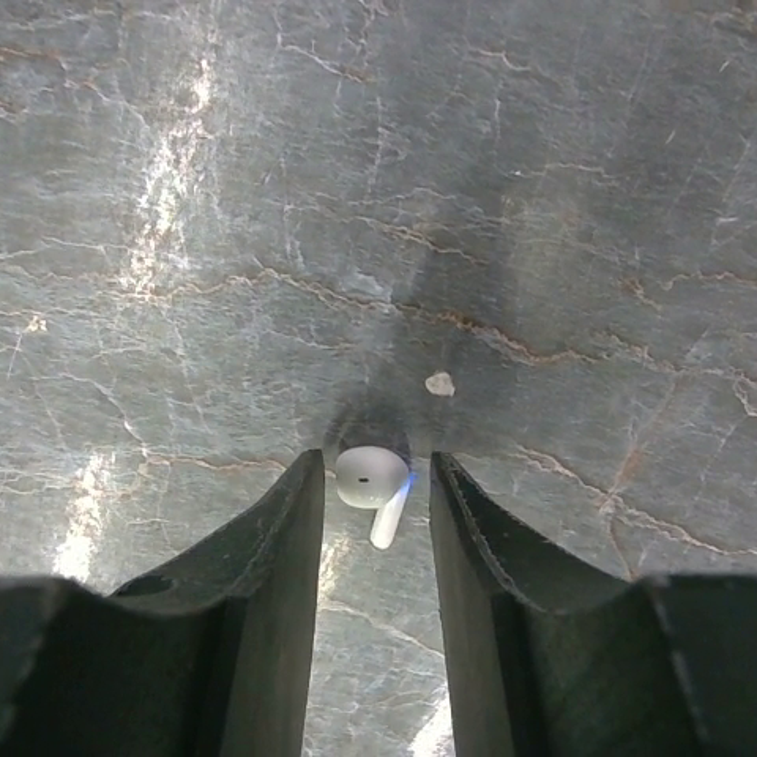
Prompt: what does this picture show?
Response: a view from above of two dark gripper fingers on either side of a small white earbud-like item, over a grey stone-look surface with brown and white veins.

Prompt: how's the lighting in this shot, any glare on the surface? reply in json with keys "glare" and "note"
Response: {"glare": true, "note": "bright reflections on the shiny surface, mostly toward the left and bottom"}

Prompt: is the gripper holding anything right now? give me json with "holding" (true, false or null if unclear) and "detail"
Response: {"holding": null, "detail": "a small white object sits between the open-looking fingertips, but it's not clear if either finger is touching it"}

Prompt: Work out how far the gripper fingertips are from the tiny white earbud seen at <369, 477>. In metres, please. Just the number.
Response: 0.003

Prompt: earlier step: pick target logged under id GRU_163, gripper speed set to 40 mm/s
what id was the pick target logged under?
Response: it was GRU_163

